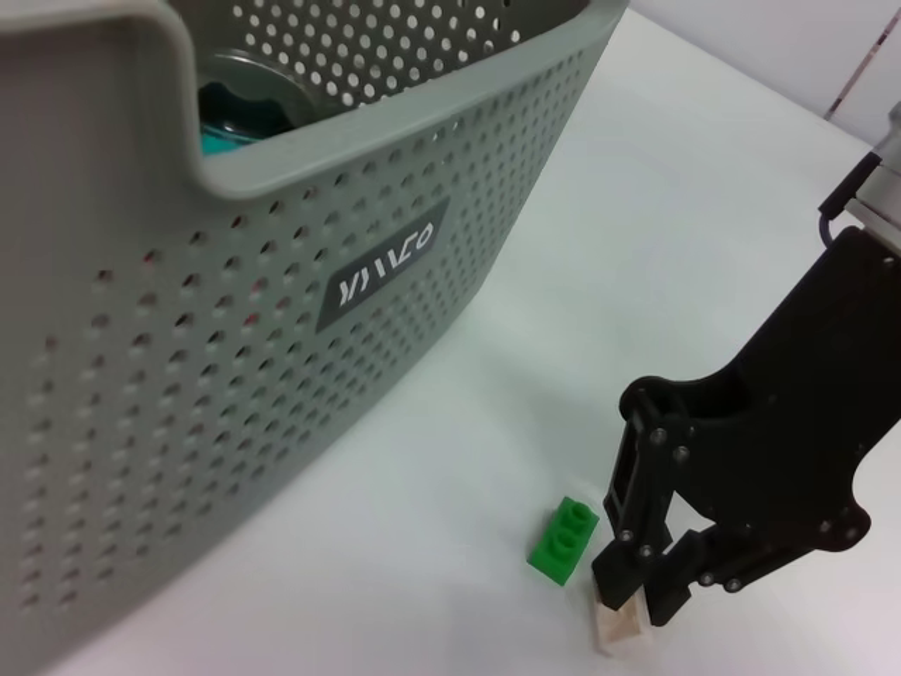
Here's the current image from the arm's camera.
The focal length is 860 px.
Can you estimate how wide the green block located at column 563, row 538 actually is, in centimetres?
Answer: 1.6 centimetres.
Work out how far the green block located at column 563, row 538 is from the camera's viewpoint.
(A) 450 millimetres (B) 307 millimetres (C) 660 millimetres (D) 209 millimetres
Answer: B
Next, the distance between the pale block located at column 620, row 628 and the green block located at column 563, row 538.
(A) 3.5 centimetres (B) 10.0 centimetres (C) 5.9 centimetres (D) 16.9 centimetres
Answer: A
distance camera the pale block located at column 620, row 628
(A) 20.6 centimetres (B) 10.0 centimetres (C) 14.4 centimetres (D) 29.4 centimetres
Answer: D
